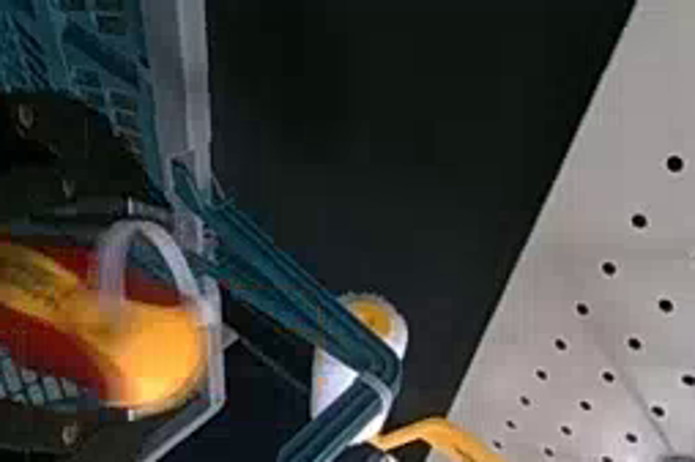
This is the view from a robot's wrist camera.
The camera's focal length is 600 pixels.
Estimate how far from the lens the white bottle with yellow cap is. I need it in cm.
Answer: 28.2 cm
